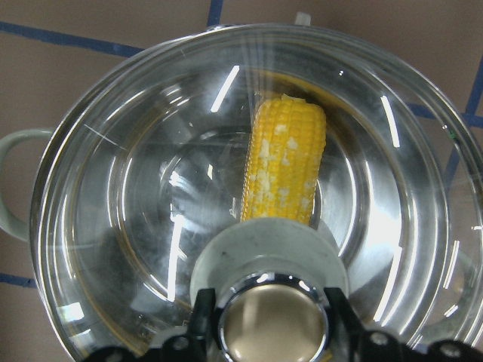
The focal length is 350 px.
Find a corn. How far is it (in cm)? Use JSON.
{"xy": [287, 142], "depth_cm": 22.5}
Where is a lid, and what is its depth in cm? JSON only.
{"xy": [139, 184], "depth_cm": 27.5}
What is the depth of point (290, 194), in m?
0.23
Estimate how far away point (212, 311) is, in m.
0.14
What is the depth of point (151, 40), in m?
0.30
